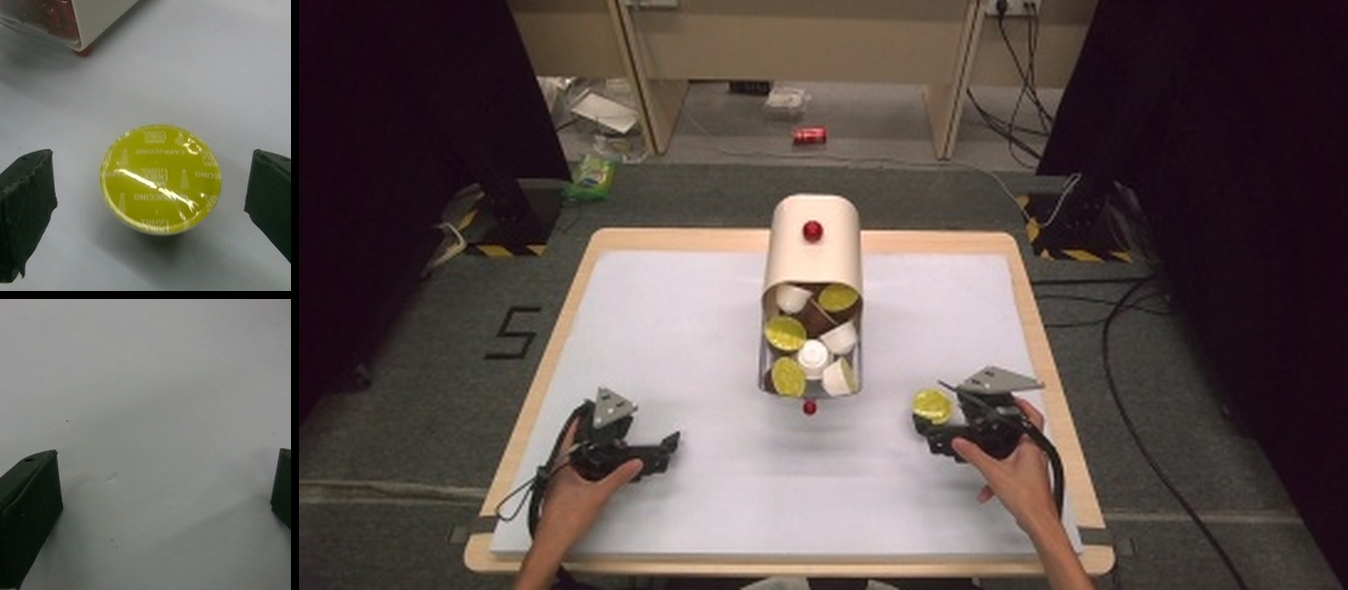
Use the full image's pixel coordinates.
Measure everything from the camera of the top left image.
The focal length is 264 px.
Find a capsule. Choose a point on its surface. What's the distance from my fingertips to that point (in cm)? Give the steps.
Where the fingertips would meet: at (146, 165), depth ≈ 11.2 cm
Capsule: at (160, 178), depth ≈ 12.4 cm
Ahead = object depth − fingertip depth = 12.4 − 11.2 = 1.2 cm
Right of the fingertips ≈ 0.8 cm
Down from the fingertips ≈ 0.7 cm
Total distance = √(ahead² + right² + down²) = √(1.2² + 0.8² + 0.7²) = 1.6 cm
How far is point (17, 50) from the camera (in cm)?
22.9
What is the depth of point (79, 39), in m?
0.19
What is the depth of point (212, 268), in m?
0.13
